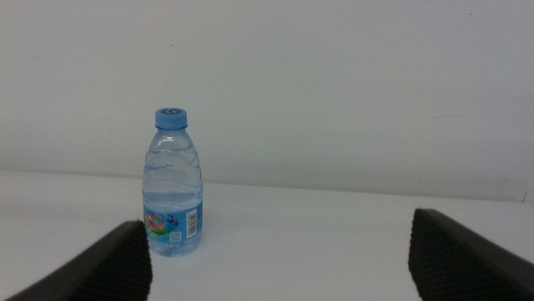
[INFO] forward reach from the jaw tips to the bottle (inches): 11.0
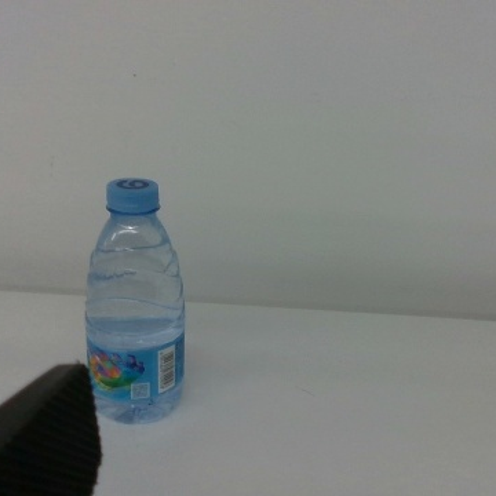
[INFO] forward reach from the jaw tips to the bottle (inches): 11.1
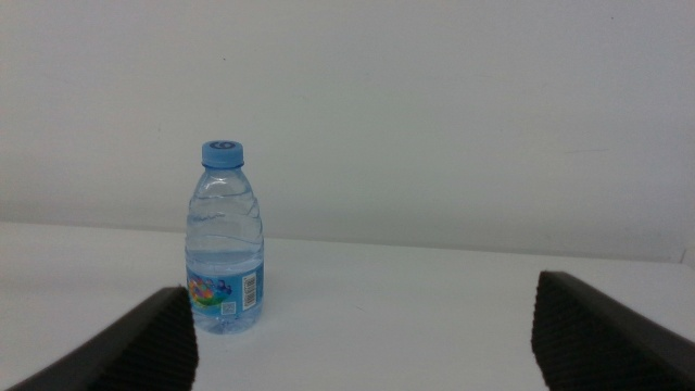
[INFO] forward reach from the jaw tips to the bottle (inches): 11.1
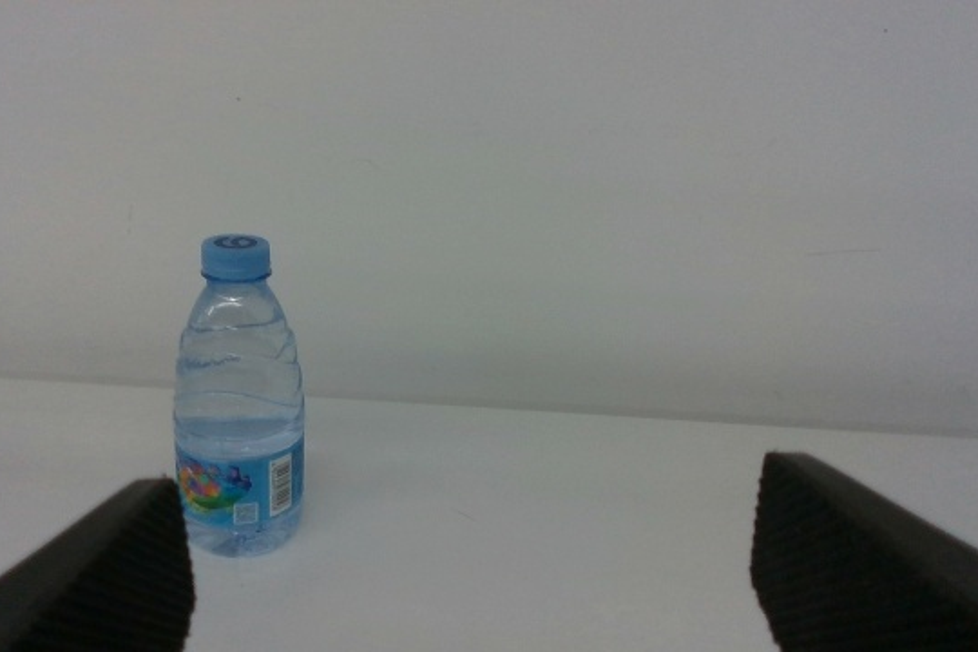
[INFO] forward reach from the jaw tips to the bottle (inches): 11.1
